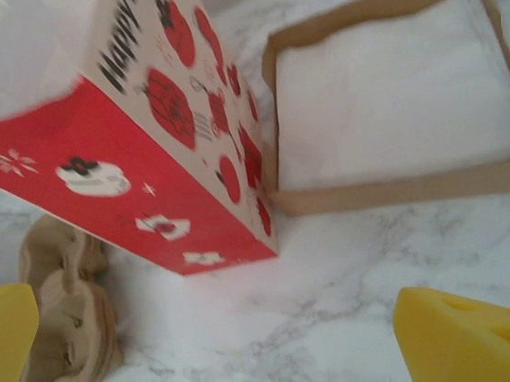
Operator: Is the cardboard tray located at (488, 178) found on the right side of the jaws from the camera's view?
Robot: Yes.
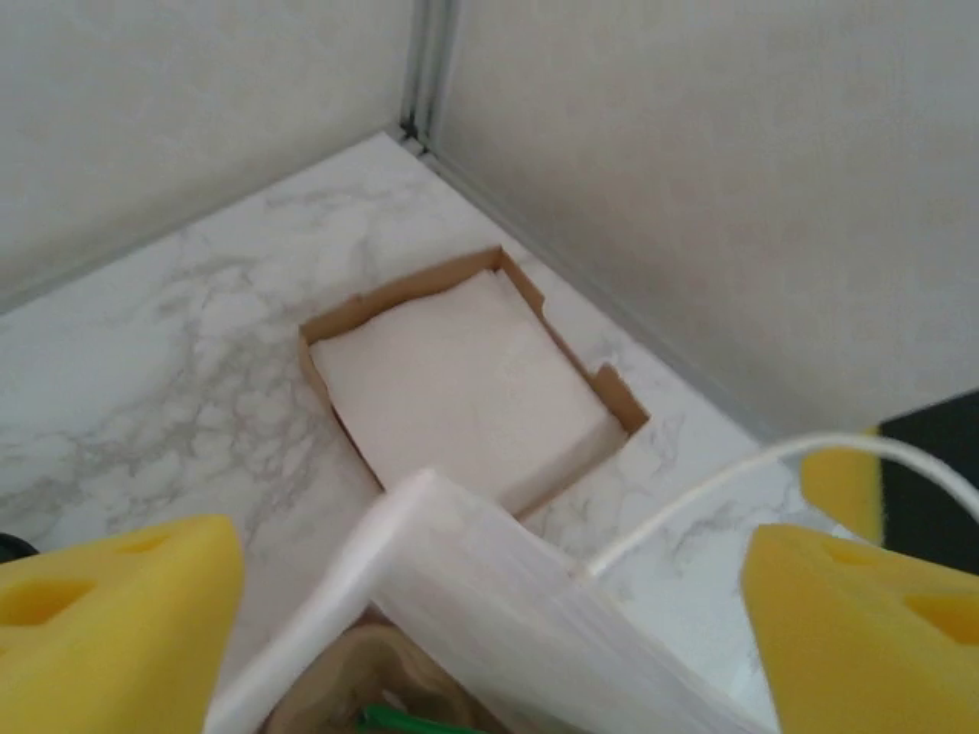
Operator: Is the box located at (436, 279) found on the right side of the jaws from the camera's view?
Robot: No.
